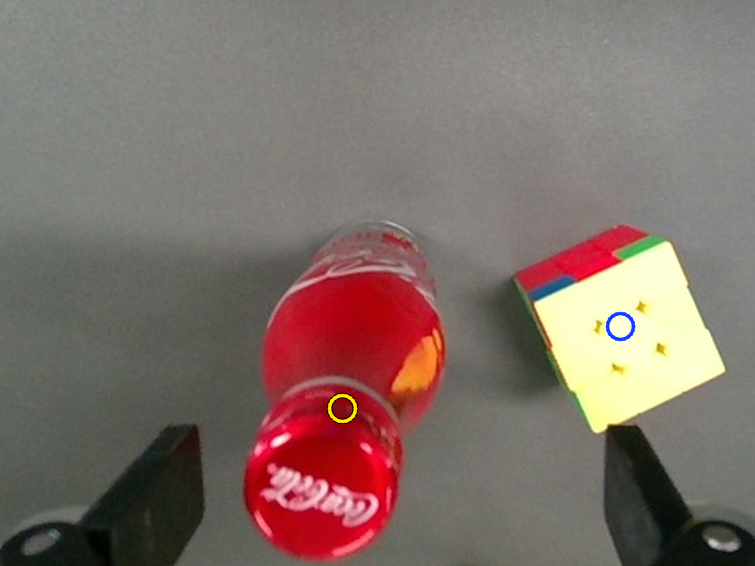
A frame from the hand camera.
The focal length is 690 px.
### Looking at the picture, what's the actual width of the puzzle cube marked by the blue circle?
5.8 centimeters.

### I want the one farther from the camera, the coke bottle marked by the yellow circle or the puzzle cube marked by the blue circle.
The puzzle cube.

